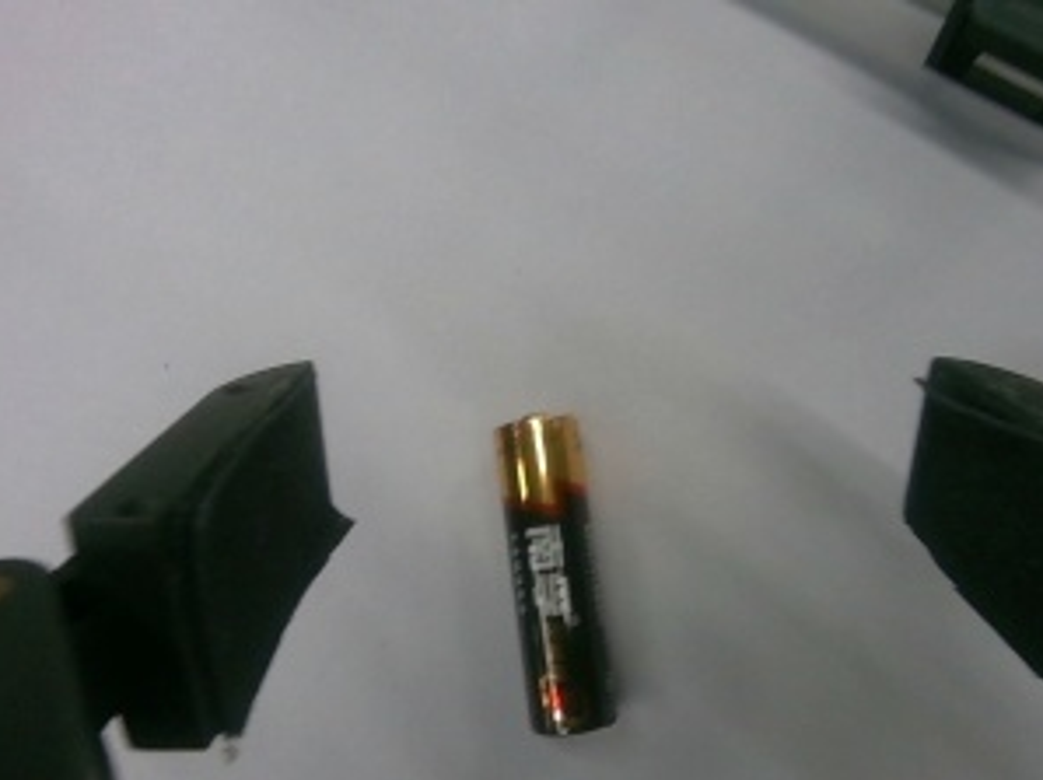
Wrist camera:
The battery is approximately 13 mm in width.
The overall length of the battery works out to 51 mm.
Looking through the camera, the battery is about 122 mm away.
